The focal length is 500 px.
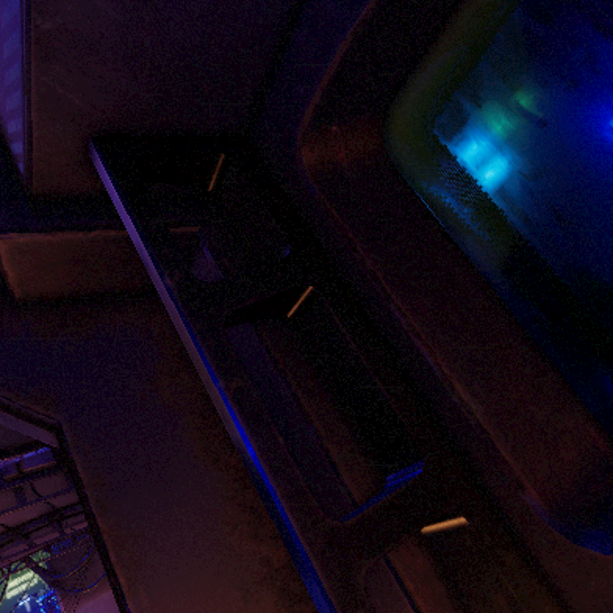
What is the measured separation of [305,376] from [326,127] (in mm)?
634

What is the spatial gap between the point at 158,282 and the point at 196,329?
150 mm

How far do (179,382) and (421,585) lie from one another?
2.87 ft

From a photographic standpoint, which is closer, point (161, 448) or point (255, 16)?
point (255, 16)

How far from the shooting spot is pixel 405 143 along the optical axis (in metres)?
1.31

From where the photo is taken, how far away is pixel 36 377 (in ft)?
4.69

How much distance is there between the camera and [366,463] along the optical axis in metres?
1.28

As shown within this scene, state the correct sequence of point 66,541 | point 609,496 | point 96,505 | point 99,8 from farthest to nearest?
point 66,541 → point 96,505 → point 609,496 → point 99,8

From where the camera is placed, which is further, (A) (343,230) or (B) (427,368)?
(A) (343,230)

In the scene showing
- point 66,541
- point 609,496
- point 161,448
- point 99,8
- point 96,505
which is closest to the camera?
point 99,8

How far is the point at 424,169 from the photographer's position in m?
1.29

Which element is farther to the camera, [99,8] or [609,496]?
[609,496]

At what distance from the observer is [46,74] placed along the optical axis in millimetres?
1014

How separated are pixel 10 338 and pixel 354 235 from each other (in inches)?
43.1

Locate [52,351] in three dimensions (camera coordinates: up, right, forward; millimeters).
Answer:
(-139, -801, 1486)

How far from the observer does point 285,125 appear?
1.22 m

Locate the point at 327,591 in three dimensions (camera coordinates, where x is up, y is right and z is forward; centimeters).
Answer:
(-49, 3, 88)

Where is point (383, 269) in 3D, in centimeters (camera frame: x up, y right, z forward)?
(9, 17, 116)

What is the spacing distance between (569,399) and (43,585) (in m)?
60.6

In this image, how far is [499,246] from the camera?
3.95ft

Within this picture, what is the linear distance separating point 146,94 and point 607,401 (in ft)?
3.99

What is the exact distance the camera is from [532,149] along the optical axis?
1095mm

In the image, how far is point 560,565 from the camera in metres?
0.99
